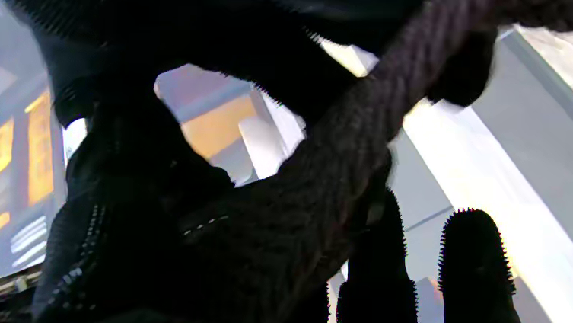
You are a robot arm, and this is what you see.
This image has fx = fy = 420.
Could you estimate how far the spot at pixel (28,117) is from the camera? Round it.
81 centimetres
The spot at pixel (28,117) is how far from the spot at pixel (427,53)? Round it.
90 centimetres
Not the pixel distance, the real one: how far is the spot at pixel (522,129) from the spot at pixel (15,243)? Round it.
75 centimetres
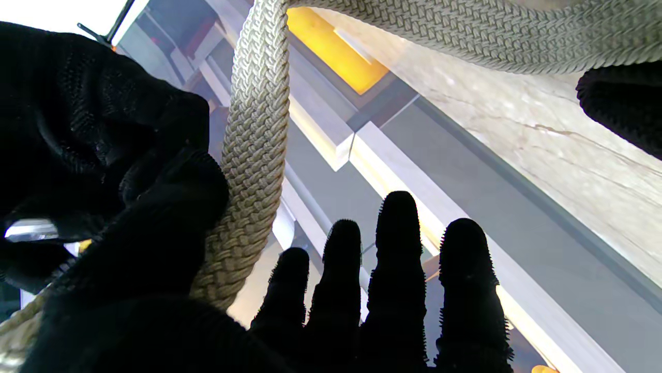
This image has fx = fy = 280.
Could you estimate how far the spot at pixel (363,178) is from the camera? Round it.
45 centimetres
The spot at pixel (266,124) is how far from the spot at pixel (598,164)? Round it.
26 centimetres
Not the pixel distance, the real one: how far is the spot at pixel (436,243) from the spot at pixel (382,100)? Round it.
25 centimetres
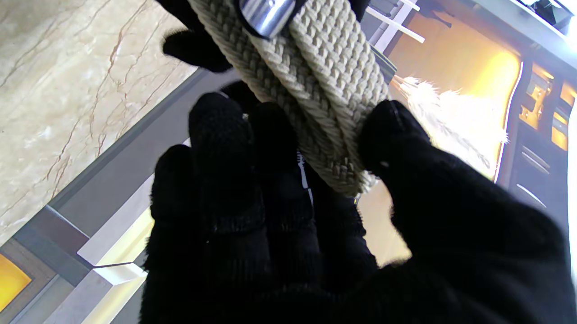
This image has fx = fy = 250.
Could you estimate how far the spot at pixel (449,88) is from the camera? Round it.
61 centimetres
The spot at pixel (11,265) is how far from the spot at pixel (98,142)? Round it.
19 centimetres
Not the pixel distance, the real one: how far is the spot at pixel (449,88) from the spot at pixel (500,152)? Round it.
19 centimetres
